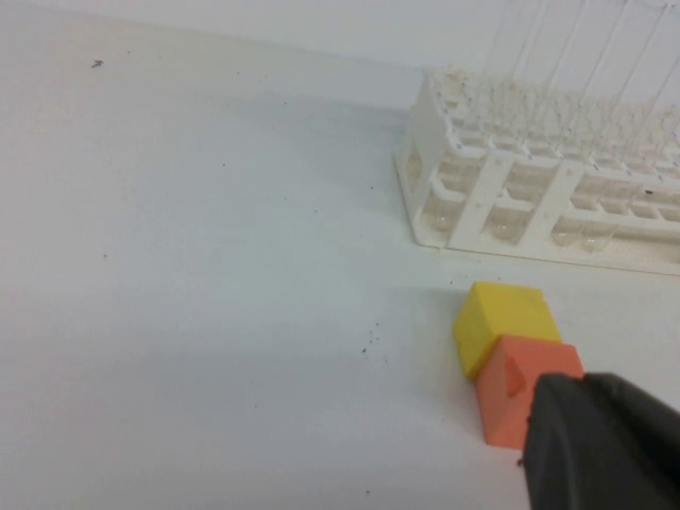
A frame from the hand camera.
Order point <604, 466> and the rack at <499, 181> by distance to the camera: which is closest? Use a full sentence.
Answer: Looking at point <604, 466> and the rack at <499, 181>, what sits nearer the lens is point <604, 466>.
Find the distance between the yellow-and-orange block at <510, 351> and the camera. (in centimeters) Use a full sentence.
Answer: The distance from the camera to the yellow-and-orange block at <510, 351> is 29.0 cm.
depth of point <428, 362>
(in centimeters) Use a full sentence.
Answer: Point <428, 362> lies at roughly 33.1 cm from the camera.
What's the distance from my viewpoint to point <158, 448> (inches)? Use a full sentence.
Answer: Point <158, 448> lies at roughly 10.3 in from the camera.
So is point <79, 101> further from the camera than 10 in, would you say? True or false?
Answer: true
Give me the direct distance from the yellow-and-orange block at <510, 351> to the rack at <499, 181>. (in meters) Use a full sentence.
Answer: The rack at <499, 181> lies at a distance from the yellow-and-orange block at <510, 351> of about 0.125 m.
